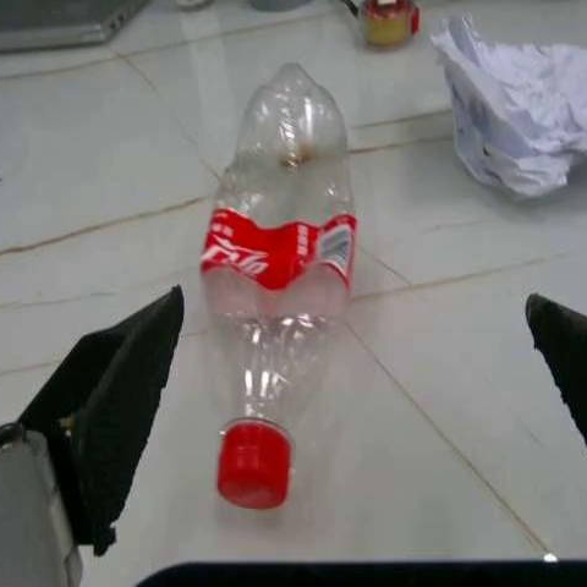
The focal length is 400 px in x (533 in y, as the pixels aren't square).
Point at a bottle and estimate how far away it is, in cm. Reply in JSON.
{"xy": [281, 231], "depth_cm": 23.1}
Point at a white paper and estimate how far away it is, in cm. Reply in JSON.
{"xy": [533, 110], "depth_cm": 26.0}
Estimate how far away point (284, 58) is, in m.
0.435
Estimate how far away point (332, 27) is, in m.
0.471
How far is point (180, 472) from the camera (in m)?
0.187
